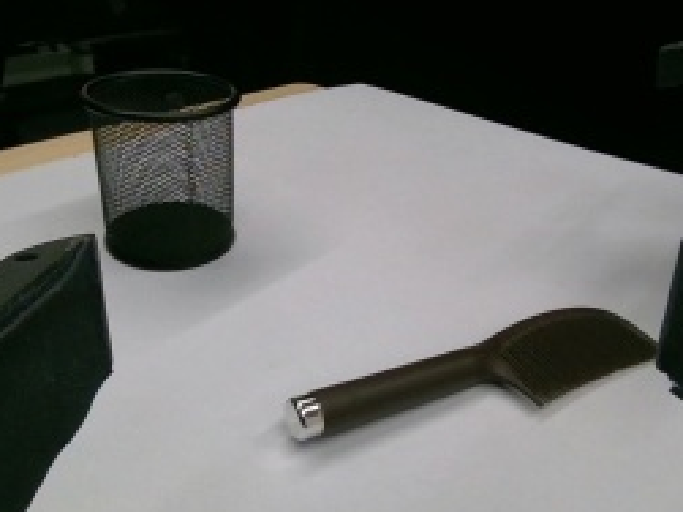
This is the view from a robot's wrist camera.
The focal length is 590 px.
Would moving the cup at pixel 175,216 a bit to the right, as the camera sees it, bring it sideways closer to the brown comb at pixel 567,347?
yes
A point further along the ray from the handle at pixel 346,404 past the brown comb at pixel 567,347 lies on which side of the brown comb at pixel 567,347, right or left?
right
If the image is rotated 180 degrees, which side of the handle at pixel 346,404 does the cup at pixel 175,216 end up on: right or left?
right
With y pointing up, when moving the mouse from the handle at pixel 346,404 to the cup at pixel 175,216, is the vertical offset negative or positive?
positive
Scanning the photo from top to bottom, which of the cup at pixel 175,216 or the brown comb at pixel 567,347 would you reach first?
the cup
